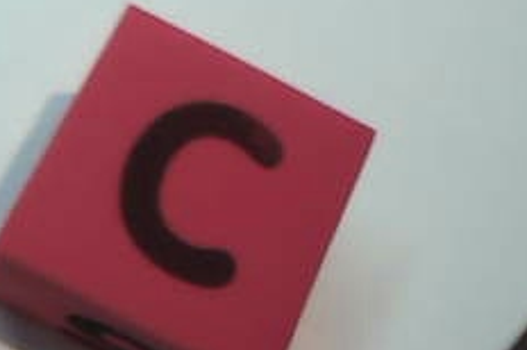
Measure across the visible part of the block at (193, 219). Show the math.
Real span ≈ 4.9 cm
Edges: (51, 146), (311, 281)
Span in the image = √((311 − 51)² + (281 − 146)²) = 293 px
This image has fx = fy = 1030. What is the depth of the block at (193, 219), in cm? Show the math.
Distance = focal length × real span ÷ span in the image = 1030 × 4.9 ÷ 293 = 17.2 cm
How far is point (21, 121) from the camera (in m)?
0.23
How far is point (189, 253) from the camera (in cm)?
16.9
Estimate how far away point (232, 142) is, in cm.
17.8
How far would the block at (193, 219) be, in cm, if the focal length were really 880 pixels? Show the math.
Distance = focal length × real span ÷ span in the image = 880 × 4.9 ÷ 293 = 14.7 cm
